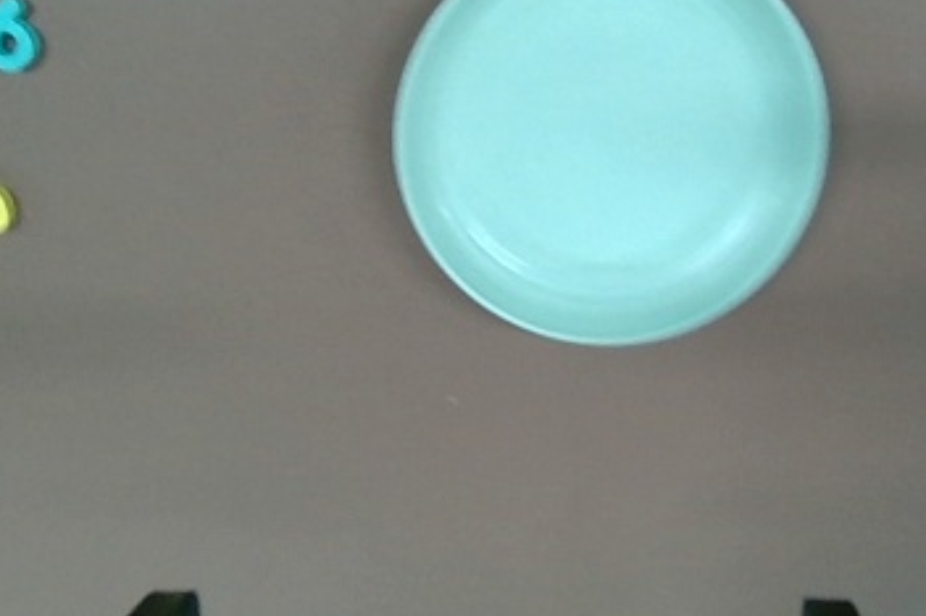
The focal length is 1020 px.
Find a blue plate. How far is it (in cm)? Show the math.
Location: (614, 101)
Opposite edges: (395, 134), (827, 134)
Apparent size = 827 − 395 = 432 px
Actual size ≈ 19.9 cm
Depth = focal length × actual size ÷ apparent size = 1020 × 19.9 ÷ 432 = 47.0 cm
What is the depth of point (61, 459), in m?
0.549
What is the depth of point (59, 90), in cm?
48.3
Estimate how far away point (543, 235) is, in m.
0.501
